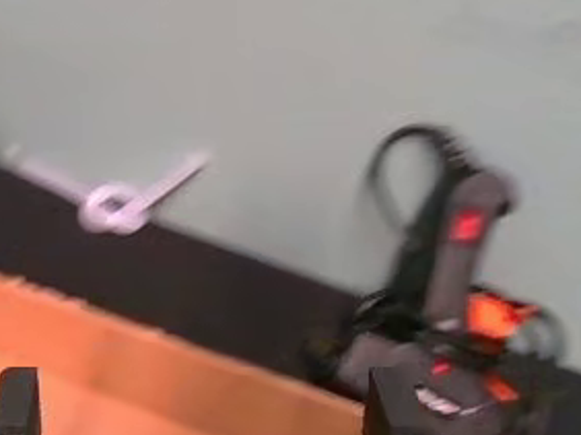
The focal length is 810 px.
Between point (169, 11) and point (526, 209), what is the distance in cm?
16.8

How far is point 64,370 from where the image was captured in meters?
0.314

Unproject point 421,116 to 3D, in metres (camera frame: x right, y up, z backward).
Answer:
(0.052, 0.041, -0.333)

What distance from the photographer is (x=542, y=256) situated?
0.358m

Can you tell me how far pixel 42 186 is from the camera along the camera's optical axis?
40.4 centimetres

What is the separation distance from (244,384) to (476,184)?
0.116 meters

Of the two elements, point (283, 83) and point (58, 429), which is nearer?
point (58, 429)

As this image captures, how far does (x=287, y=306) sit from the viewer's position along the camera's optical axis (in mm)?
379

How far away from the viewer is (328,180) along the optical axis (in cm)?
36.3

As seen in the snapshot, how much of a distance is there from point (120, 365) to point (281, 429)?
0.208ft

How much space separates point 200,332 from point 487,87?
155 millimetres

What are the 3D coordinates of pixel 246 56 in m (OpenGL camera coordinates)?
(-0.019, 0.067, -0.337)

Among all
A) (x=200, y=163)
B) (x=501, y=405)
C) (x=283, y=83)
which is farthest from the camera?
(x=200, y=163)

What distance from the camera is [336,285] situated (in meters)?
0.396

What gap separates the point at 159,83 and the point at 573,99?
0.554 feet

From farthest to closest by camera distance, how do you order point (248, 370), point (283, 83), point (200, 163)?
1. point (200, 163)
2. point (283, 83)
3. point (248, 370)

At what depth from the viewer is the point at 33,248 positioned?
0.369 meters

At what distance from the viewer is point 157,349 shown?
296 mm

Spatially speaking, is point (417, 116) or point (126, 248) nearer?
point (417, 116)

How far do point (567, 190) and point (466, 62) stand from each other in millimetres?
67

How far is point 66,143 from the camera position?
392 mm

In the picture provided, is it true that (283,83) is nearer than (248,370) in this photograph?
No

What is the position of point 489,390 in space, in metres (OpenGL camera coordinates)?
(0.072, -0.063, -0.316)
